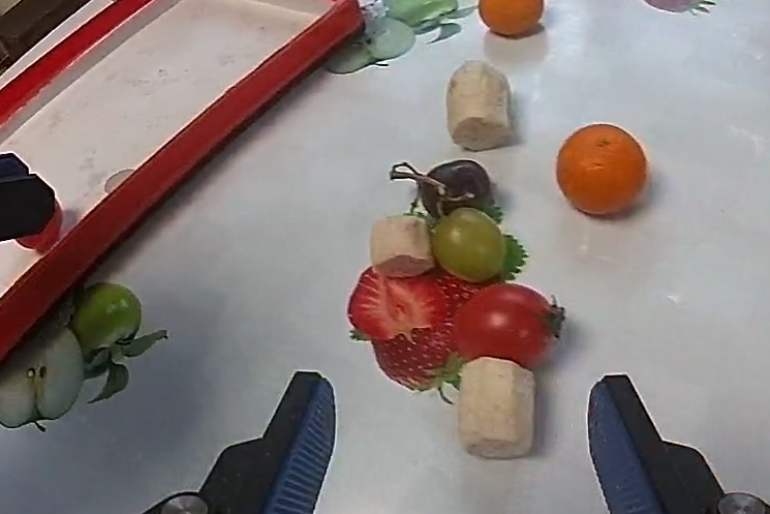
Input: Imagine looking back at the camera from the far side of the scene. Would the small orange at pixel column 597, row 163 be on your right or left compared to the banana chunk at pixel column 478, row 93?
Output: Left
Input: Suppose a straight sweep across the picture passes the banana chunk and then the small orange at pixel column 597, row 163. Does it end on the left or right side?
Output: Right
